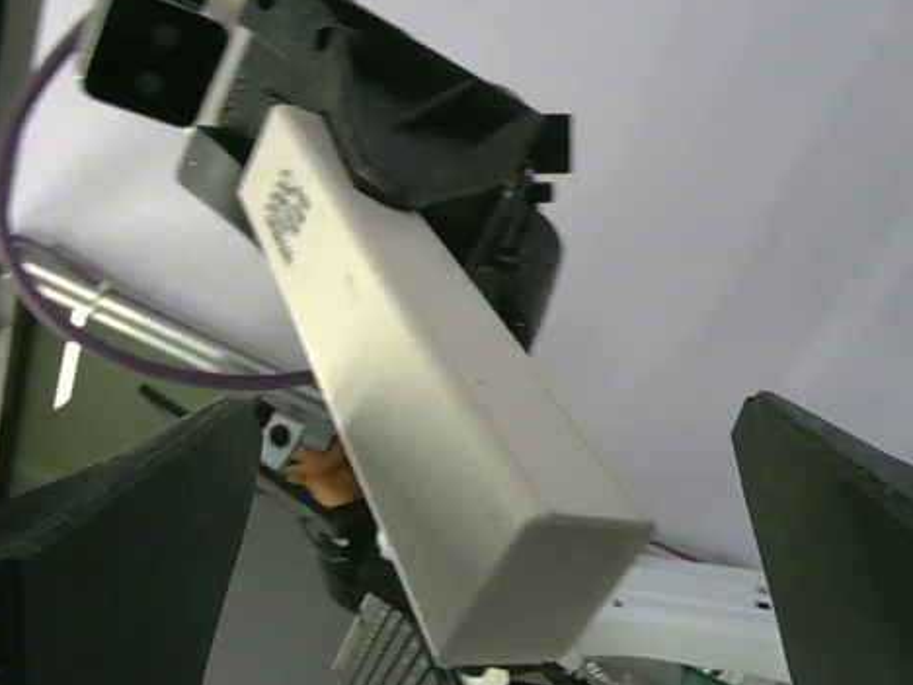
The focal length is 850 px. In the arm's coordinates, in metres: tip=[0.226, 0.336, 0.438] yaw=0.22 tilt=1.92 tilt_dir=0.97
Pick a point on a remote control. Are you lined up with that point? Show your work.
Remote control: at (428, 356)
Going straight down, the gripper lands at: (496, 407)
Gap right in the picture ≈ 0.005 m, after correcting for the viewing angle (in raw pixels, the point is left of the landing spot)
Gap up in the picture ≈ -0.018 m, after correcting for the viewing angle (in raw pixels, the point is above the landing spot)
Picture right, in the arm's axes = (cos(yaw), sin(yaw)) = (cos(0.22), sin(0.22)) = (0.976, 0.218)
Picture up, in the arm's axes = (-sin(yaw), cos(yaw)) = (-0.218, 0.976)
Move = gap right × picture right + gap up × picture up = 0.005 × (0.976, 0.218) + (-0.018) × (-0.218, 0.976) = (0.009, -0.016) m
Target = tip + move = (0.226, 0.336) + (0.009, -0.016) = (0.235, 0.320) m
Distance to move = √(0.009² + (-0.016)²) = 0.018 m
Lined up (within 0.02 m)? 0.018 < 0.02, so yes
